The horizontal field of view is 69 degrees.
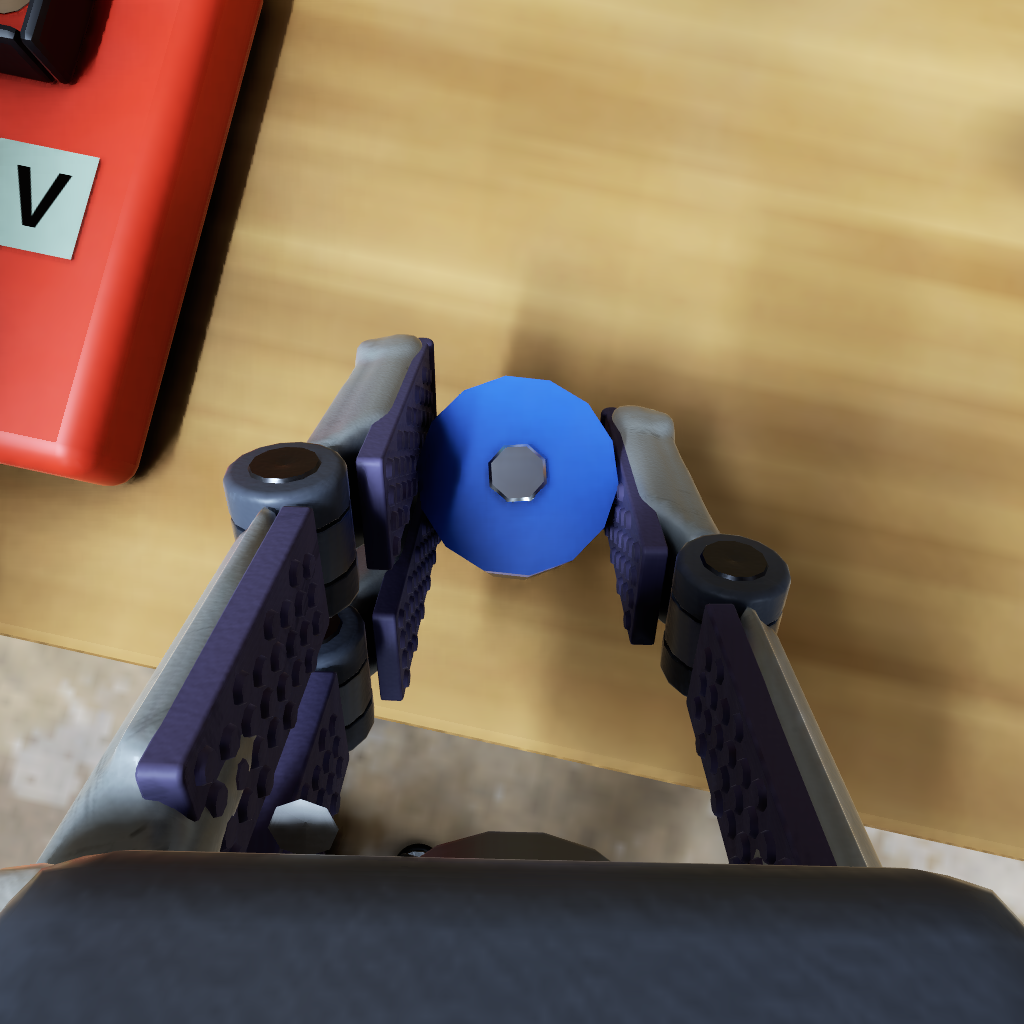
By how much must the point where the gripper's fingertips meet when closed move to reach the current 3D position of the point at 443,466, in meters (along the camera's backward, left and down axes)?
(0.011, 0.012, -0.004)

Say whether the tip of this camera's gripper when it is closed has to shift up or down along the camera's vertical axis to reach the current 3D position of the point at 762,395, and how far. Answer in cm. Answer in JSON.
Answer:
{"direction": "up", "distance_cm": 2.8}

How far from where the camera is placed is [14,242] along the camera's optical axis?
177 millimetres

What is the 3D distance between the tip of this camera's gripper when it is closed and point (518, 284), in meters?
0.096

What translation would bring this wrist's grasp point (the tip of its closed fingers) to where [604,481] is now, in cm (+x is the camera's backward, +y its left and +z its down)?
(1.1, -1.4, -0.2)

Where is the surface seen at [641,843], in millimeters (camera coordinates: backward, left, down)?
(-1057, -183, 469)

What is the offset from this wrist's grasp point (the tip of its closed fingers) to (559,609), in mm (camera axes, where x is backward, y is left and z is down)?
(-66, -12, 29)

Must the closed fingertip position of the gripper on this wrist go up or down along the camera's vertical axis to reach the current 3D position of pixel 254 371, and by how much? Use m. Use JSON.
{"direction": "up", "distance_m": 0.035}

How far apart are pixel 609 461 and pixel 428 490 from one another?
30 mm

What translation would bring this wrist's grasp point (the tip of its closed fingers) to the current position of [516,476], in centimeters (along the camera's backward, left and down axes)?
(1.3, 0.0, -0.2)

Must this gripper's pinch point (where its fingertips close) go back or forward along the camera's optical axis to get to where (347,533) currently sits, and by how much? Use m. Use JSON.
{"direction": "back", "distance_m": 0.037}

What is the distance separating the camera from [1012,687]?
19.6 cm

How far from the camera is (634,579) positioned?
108mm

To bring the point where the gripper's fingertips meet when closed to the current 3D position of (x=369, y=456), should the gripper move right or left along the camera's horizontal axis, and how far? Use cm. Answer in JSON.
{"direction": "left", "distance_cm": 1.9}

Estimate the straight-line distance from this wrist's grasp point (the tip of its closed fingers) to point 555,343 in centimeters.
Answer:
8.6

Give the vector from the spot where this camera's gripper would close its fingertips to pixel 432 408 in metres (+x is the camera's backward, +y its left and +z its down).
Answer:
(-0.008, 0.016, -0.016)

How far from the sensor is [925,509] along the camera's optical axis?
201 millimetres

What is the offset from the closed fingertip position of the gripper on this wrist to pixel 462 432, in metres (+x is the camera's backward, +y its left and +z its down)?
(0.010, 0.009, -0.010)

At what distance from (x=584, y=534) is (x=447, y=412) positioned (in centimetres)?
3.0

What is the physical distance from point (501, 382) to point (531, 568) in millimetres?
31
